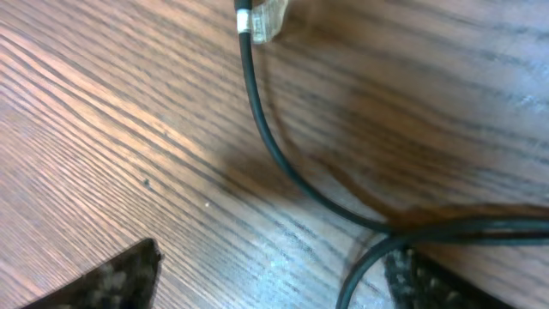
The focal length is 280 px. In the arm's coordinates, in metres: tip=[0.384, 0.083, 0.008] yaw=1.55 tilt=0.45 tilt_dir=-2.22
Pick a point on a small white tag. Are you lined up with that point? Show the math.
Small white tag: pixel (262, 20)
Going straight down, the gripper lands at: (287, 232)
Gap right in the picture ~ -0.011 m
Gap up in the picture ~ 0.079 m
Picture right, in the arm's axes = (cos(yaw), sin(yaw)) = (cos(1.55), sin(1.55)) = (0.021, 1.000)
Picture up, in the arm's axes = (-sin(yaw), cos(yaw)) = (-1.000, 0.021)
Move = gap right * picture right + gap up * picture up = -0.011 * (0.021, 1.000) + 0.079 * (-1.000, 0.021) = (-0.079, -0.009) m
Target = tip + move = (0.384, 0.083) + (-0.079, -0.009) = (0.305, 0.074) m
Distance to move = sqrt((-0.079)**2 + (-0.009)**2) = 0.080 m
Lined up (within 0.02 m)? 0.080 >= 0.02, so no
